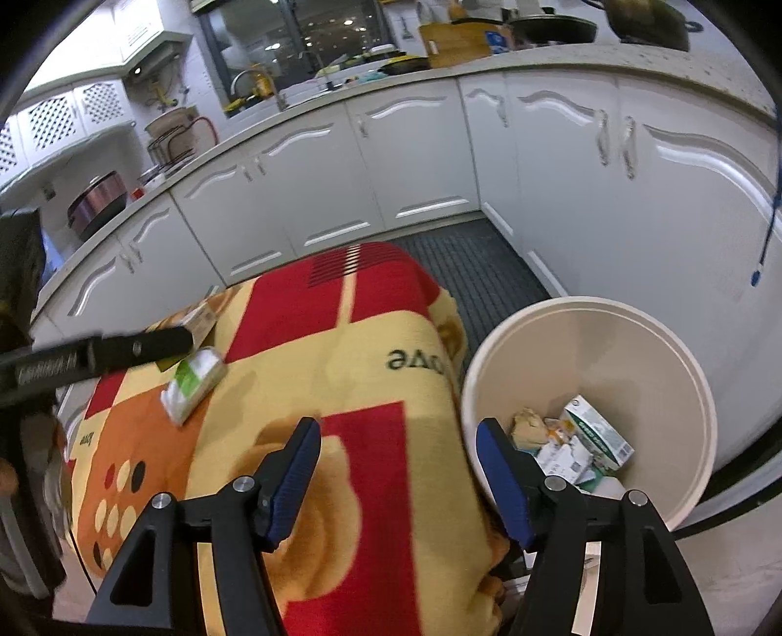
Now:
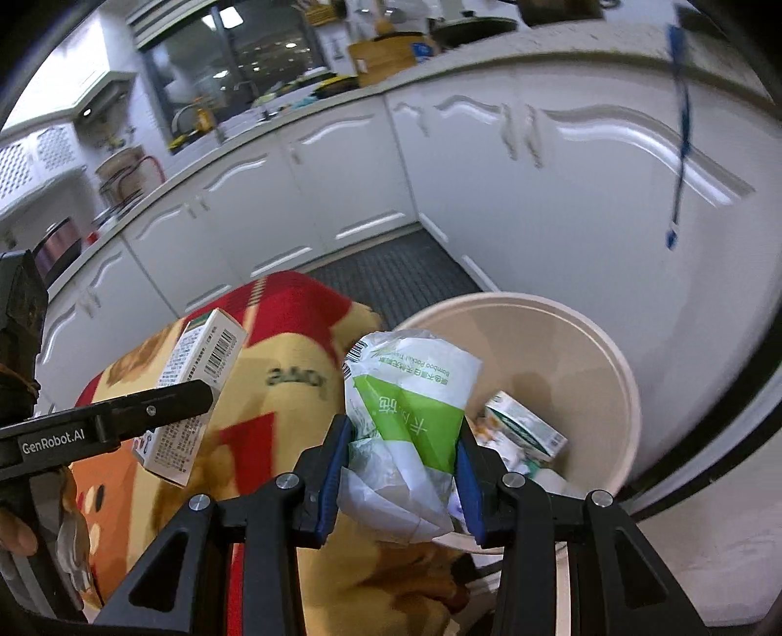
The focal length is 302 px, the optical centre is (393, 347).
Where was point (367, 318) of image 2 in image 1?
[451, 303]
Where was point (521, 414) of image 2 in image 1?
[596, 420]
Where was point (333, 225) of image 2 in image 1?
[394, 204]
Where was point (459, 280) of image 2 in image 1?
[521, 275]
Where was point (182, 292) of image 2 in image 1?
[229, 255]
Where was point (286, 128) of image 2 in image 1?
[353, 100]
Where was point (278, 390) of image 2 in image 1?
[404, 376]
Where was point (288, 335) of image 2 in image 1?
[404, 314]
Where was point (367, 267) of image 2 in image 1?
[426, 250]
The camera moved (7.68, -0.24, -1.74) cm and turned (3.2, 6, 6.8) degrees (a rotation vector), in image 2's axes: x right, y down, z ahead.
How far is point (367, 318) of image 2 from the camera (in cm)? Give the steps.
Match in image 1: (451, 303)
Lens distortion: small
Without the rotation = (451, 303) rotated by (-3.2, -6, -6.8) degrees = (414, 316)
Shift in x = 414 - 367 = 47 px
Pixels from centre = 414 - 393 = 21 px
Depth = (focal length * move right - pixels from centre * move ahead) / shift = (302 * 7.68 - 21 * (-1.74)) / 47 = (2319.36 - (-36.54)) / 47 = 2355.9 / 47 = 50.1 cm
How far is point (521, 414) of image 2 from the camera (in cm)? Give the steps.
Match in image 1: (596, 420)
Lens distortion: too large to triangulate
Estimated depth: about 37.3 cm
